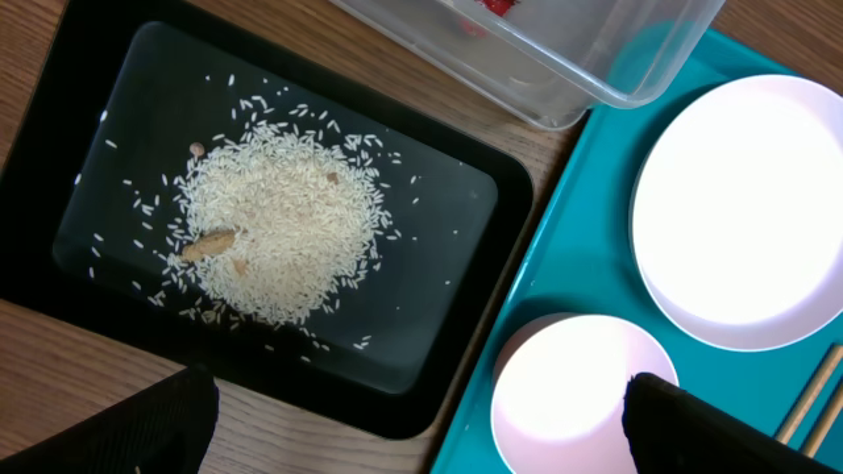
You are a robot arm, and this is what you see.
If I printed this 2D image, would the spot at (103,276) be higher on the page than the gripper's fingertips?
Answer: Yes.
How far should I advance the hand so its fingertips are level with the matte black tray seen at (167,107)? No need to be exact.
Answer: About 8 inches along the axis.
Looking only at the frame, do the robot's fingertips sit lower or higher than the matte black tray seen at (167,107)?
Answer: In the frame, the robot's fingertips appear lower than the matte black tray seen at (167,107).
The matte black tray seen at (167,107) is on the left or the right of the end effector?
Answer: Looks like left.
